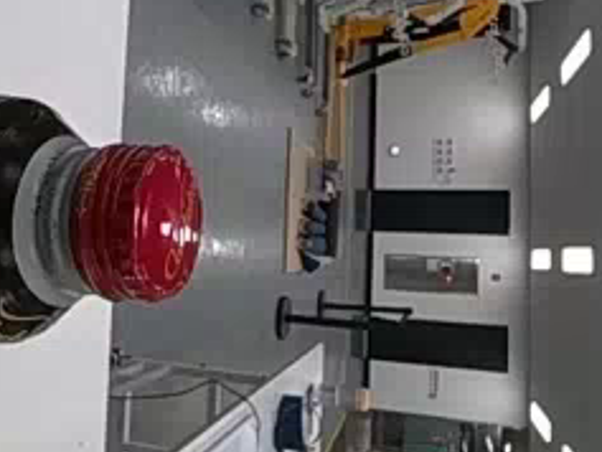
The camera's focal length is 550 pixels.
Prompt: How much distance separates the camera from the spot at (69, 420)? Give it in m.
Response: Around 0.311 m.

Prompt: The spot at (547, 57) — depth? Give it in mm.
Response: Maybe 8780 mm.

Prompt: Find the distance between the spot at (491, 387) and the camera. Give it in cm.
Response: Somewhere near 971.0 cm.

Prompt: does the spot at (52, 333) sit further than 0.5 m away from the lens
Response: No

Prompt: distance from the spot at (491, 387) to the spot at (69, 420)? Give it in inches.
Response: 404.7 in or so.

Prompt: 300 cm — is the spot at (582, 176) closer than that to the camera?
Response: No

